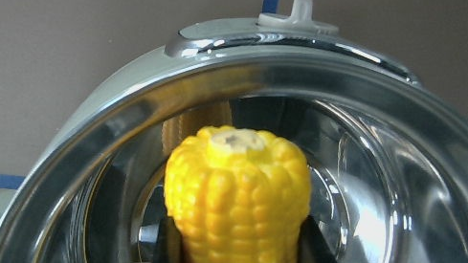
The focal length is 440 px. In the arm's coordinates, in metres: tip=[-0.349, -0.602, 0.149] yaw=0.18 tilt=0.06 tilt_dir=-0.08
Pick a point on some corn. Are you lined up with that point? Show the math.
Corn: pixel (235, 183)
Spot straight below the gripper: (235, 242)
Gap right in the picture: about -0.002 m
Gap up in the picture: about 0.029 m
Picture right, in the arm's axes = (cos(yaw), sin(yaw)) = (cos(0.18), sin(0.18)) = (0.984, 0.179)
Picture up, in the arm's axes = (-sin(yaw), cos(yaw)) = (-0.179, 0.984)
Move = gap right * picture right + gap up * picture up = -0.002 * (0.984, 0.179) + 0.029 * (-0.179, 0.984) = (-0.007, 0.028) m
Target = tip + move = (-0.349, -0.602) + (-0.007, 0.028) = (-0.356, -0.574) m
Distance to move = sqrt((-0.007)^2 + 0.028^2) = 0.029 m
Lined up (within 0.02 m)? 0.029 >= 0.02, so no
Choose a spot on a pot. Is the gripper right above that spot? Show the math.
Pot: pixel (408, 192)
Spot straight below the gripper: (235, 242)
Gap right in the picture: about 0.103 m
Gap up in the picture: about -0.012 m, ignoring height (the point only appears above the landing spot because of the viewpoint)
Picture right, in the arm's axes = (cos(yaw), sin(yaw)) = (cos(0.18), sin(0.18)) = (0.984, 0.179)
Picture up, in the arm's axes = (-sin(yaw), cos(yaw)) = (-0.179, 0.984)
Move = gap right * picture right + gap up * picture up = 0.103 * (0.984, 0.179) + (-0.012) * (-0.179, 0.984) = (0.103, 0.007) m
Target = tip + move = (-0.349, -0.602) + (0.103, 0.007) = (-0.246, -0.595) m
Distance to move = sqrt(0.103^2 + 0.007^2) = 0.103 m
Lined up (within 0.02 m)? 0.103 >= 0.02, so no
